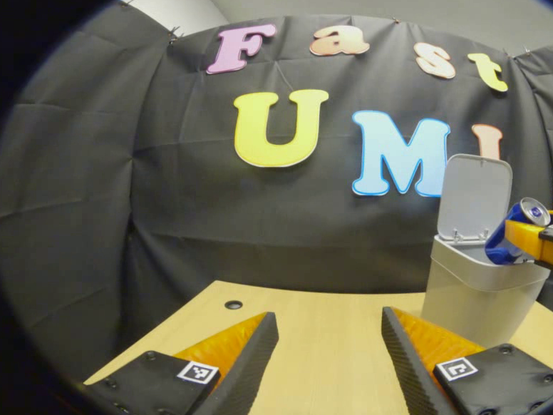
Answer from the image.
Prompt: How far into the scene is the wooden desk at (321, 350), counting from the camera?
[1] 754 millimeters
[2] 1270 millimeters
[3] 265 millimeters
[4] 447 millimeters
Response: [4]

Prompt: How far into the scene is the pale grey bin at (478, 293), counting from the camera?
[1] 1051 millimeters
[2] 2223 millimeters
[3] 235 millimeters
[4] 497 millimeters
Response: [3]

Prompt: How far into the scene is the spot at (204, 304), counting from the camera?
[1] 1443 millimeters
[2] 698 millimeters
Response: [2]

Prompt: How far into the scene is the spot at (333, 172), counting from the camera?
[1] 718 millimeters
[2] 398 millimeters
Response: [1]

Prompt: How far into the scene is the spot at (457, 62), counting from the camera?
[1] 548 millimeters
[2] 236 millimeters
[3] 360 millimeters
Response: [1]

